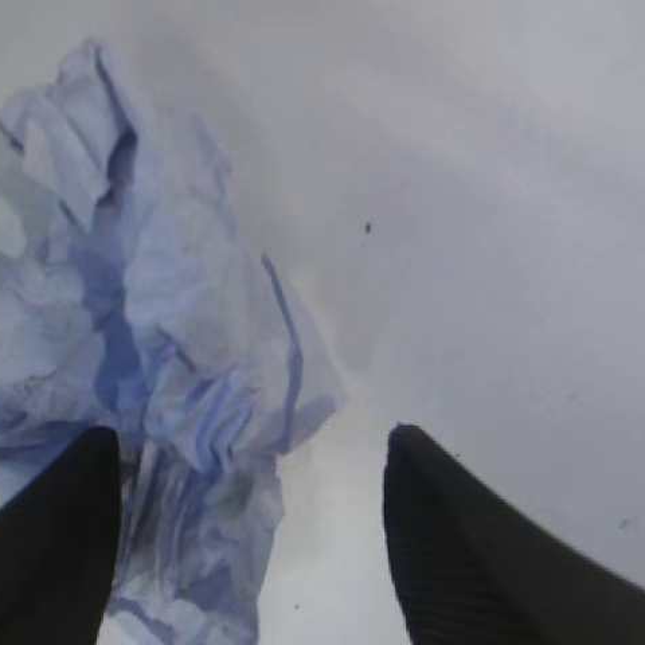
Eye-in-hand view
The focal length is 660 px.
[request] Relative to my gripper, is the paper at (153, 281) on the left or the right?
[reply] To reach the paper, the hand has to go left.
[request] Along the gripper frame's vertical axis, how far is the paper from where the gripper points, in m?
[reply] On the wrist cam picture, the paper is away from where the fingers aim, vertically, by 0.036m up.
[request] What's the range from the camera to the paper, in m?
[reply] From the viewpoint of this photo, the paper is 0.110m away.
